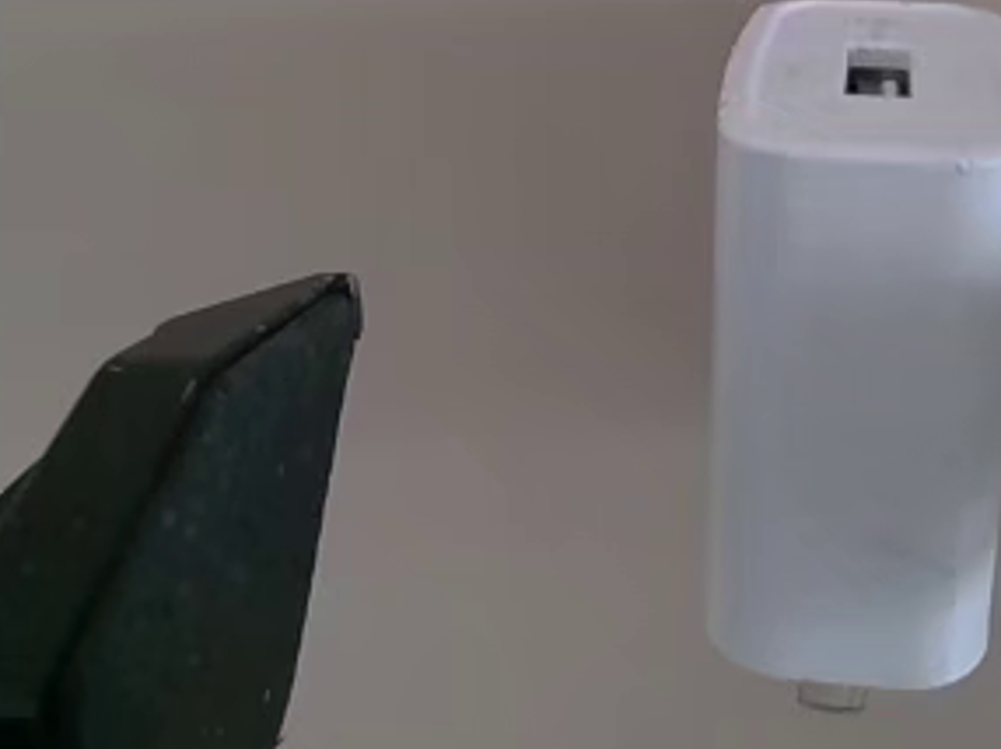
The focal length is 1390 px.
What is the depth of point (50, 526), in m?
0.066
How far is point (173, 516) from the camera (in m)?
0.068
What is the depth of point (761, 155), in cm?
10.4
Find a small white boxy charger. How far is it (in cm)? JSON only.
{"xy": [880, 124], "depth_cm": 10.7}
